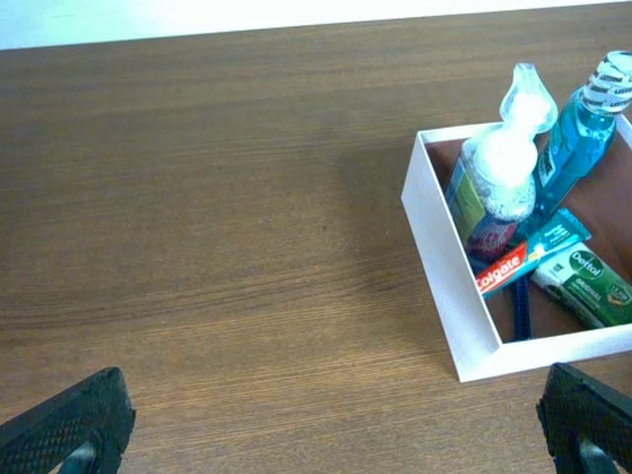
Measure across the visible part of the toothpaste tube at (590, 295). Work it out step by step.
Actual span: about 5.2 cm
Endpoints: (575, 314), (613, 270)
Span in the image = sqrt((613 - 575)^2 + (314 - 270)^2) = 58 px
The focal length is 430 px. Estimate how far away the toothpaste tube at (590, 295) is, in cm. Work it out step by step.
Distance from the camera = focal length * actual span / span in the image = 430 * 5.2 / 58 = 38.6 cm
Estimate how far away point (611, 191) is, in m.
0.405
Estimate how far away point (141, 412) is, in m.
0.324
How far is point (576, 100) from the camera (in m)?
0.318
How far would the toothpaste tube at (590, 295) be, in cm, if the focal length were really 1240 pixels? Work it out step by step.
Distance from the camera = focal length * actual span / span in the image = 1240 * 5.2 / 58 = 111.2 cm
